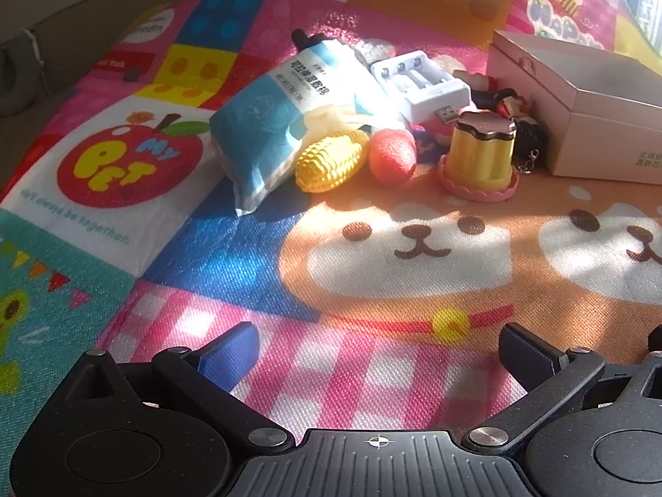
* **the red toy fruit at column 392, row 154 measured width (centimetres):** 3
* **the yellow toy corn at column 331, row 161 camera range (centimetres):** 21
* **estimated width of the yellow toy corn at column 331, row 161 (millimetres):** 31
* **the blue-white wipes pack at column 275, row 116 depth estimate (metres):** 0.21
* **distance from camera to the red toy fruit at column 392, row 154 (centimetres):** 23
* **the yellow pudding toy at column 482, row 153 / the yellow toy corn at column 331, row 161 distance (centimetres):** 9
